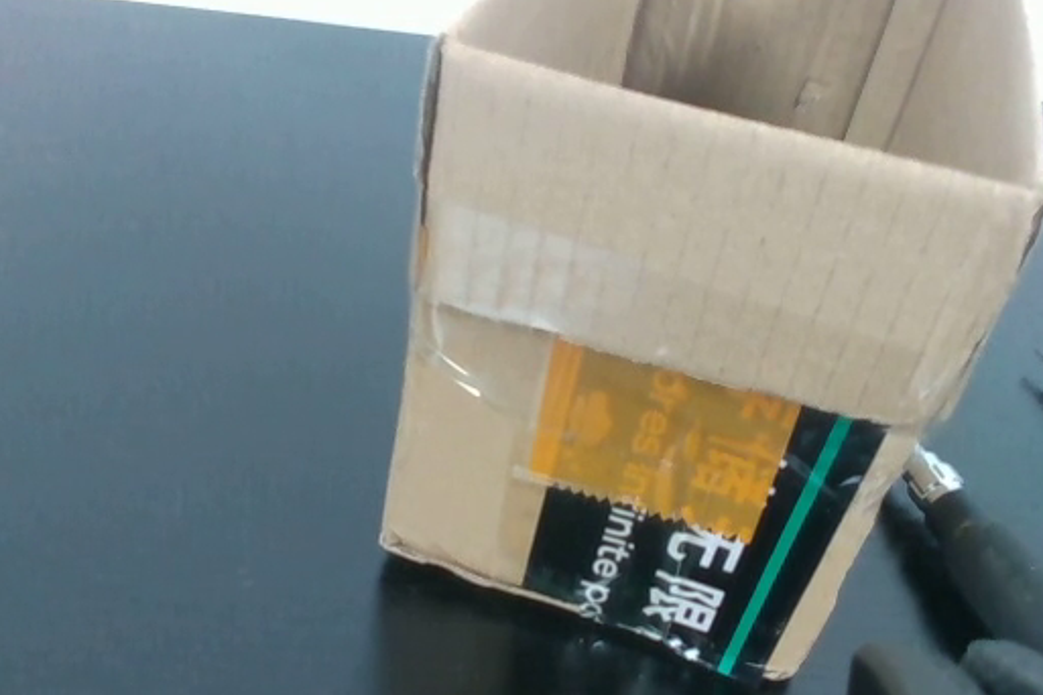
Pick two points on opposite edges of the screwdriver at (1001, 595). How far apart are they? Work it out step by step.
True span ≈ 1.9 cm
Endpoints: (976, 619), (1036, 565)
Span in the image = √((1036 − 976)² + (619 − 565)²) = 81 px
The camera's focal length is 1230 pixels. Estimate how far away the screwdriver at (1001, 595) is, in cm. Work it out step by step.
Depth = focal length × true span / span in the image = 1230 × 1.9 / 81 = 28.9 cm
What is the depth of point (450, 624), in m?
0.289
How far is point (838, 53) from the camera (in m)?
0.376
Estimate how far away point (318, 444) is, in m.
0.331
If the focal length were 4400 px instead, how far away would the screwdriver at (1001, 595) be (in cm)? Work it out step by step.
Depth = focal length × true span / span in the image = 4400 × 1.9 / 81 = 103.2 cm
